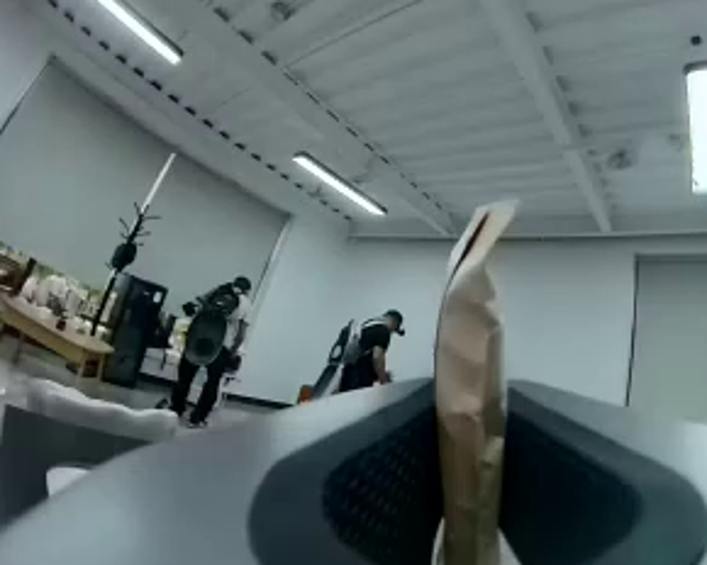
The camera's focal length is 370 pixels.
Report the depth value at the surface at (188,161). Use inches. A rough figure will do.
About 171 in

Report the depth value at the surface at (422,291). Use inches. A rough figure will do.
About 173 in

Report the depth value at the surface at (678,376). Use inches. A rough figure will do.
About 96 in

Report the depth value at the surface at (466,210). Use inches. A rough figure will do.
About 156 in

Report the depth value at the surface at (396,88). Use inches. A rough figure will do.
About 95 in

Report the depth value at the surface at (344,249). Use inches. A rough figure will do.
About 217 in

